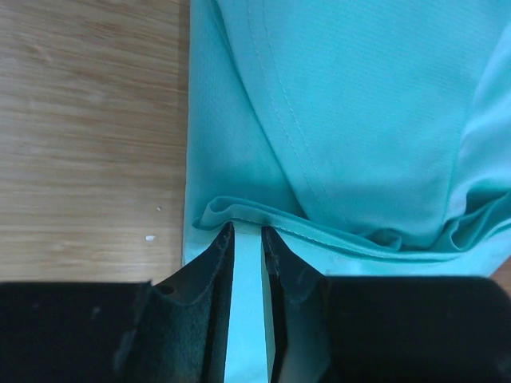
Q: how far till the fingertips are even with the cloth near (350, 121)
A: about 3.9 cm
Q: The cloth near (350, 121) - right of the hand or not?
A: yes
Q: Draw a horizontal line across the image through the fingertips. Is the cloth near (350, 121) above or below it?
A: above
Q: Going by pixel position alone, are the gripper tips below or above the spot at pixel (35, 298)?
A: above
